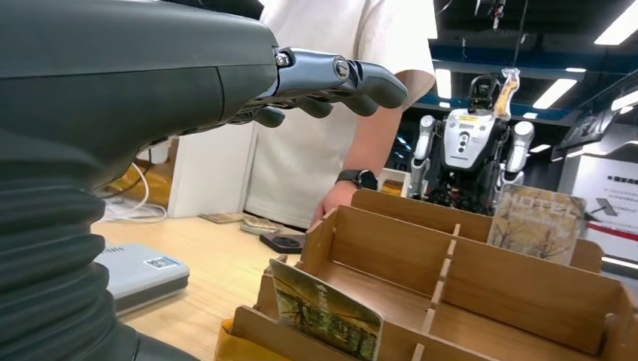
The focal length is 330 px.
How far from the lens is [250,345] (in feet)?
0.548
